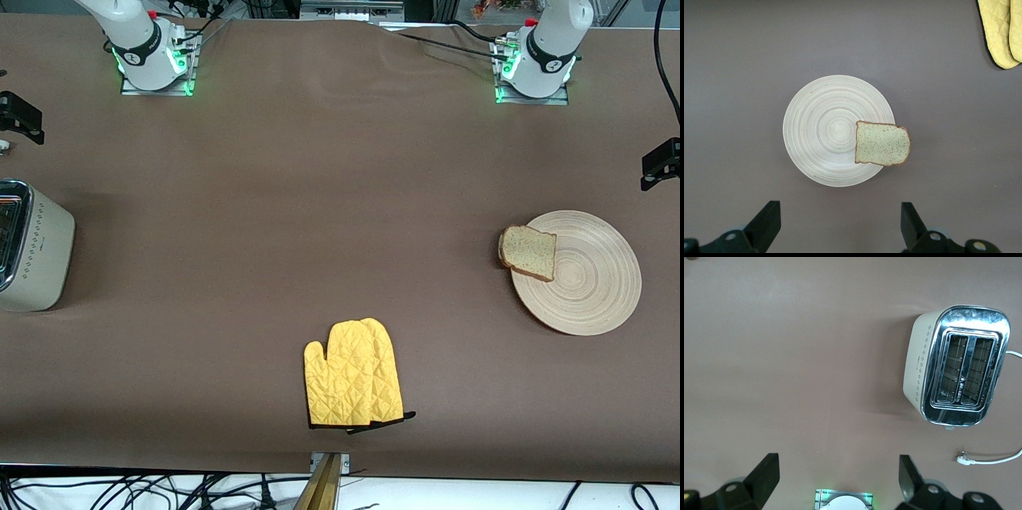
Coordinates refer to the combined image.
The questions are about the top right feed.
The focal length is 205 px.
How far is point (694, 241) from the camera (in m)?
0.100
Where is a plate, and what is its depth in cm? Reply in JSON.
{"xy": [822, 132], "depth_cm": 57.1}
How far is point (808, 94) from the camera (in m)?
0.539
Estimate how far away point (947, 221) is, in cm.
60.4
